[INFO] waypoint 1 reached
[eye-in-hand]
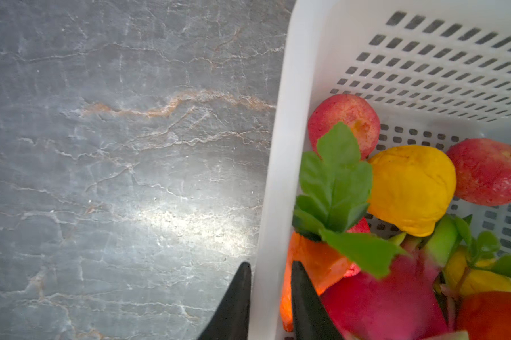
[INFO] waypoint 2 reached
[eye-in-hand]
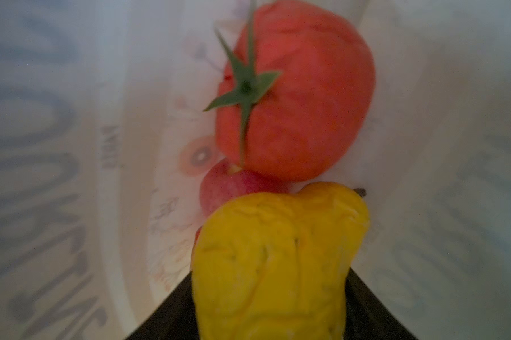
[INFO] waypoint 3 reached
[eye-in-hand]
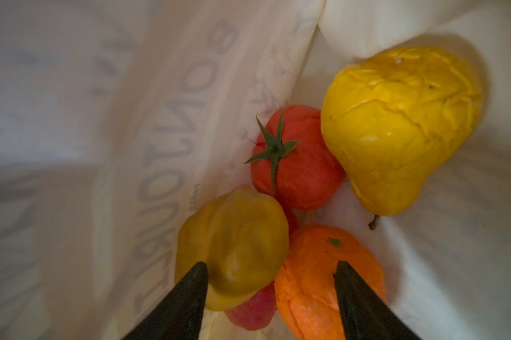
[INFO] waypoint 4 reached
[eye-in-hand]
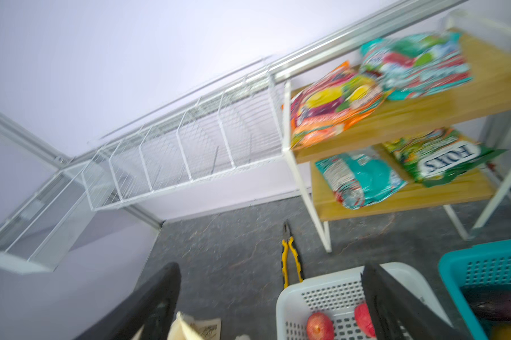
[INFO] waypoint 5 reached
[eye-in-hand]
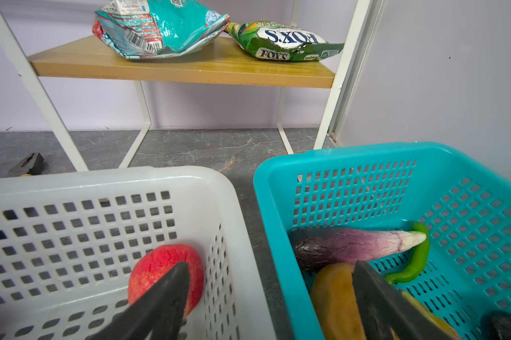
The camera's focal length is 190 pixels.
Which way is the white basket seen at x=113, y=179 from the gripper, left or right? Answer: Left.
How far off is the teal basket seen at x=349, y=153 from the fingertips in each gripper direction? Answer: Right: 8.7 cm, up: 0.4 cm and forward: 12.6 cm.
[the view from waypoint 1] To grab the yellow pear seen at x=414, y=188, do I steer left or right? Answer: Right.
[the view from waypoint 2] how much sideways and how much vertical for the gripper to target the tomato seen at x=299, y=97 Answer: Right: 1.2 cm and up: 7.6 cm.
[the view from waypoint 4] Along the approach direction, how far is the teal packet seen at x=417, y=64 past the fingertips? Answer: Approx. 20.2 cm.
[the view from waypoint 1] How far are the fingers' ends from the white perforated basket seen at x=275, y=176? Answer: Approx. 4.8 cm.
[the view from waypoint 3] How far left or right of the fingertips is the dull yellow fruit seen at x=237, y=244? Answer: Left: 1.7 cm.
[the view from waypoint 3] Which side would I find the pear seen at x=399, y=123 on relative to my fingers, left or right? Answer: Right.
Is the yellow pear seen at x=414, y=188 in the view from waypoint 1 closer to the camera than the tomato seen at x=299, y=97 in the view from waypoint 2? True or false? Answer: False.
